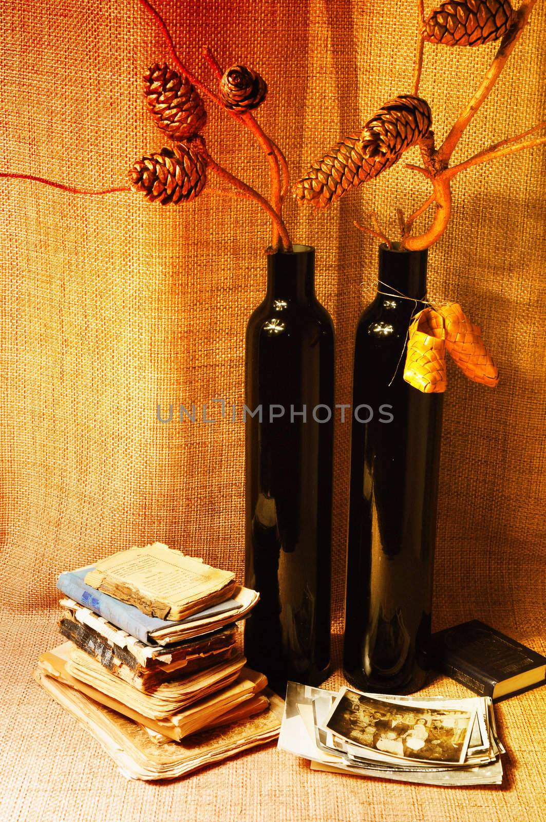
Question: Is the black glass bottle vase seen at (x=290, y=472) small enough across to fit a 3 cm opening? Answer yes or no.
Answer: no

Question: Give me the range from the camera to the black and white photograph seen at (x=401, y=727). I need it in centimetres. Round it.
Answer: Depth: 107 cm.

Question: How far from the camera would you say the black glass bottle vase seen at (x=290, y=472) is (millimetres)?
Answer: Maybe 1104 mm.

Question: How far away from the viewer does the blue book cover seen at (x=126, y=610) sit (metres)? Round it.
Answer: Looks like 1.07 m.

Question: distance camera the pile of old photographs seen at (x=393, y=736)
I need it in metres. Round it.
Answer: Its depth is about 1.06 m.

